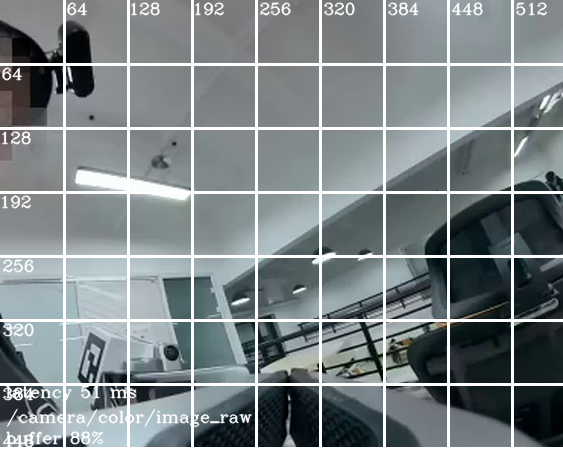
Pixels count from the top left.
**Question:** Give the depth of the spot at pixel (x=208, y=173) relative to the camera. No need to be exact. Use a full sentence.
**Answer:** Relative to the camera, the spot at pixel (x=208, y=173) sits at a depth of 3.4m.

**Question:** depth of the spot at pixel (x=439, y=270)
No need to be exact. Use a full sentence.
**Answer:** Along the camera's viewing axis, the spot at pixel (x=439, y=270) is 0.4m out.

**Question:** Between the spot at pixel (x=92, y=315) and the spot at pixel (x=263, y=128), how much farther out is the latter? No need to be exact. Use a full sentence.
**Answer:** Along the optical axis, the spot at pixel (x=263, y=128) lies beyond the spot at pixel (x=92, y=315) by 0.9m.

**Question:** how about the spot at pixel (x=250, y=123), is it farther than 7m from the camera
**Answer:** no

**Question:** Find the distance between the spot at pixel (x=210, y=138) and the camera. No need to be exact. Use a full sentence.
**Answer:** Measured from the camera, the spot at pixel (x=210, y=138) is 3.0m away.

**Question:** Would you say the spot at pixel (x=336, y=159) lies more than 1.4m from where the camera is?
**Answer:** yes

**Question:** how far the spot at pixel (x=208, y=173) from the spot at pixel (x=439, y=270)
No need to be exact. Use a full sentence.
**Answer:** The straight-line distance between the spot at pixel (x=208, y=173) and the spot at pixel (x=439, y=270) is 3.5m.

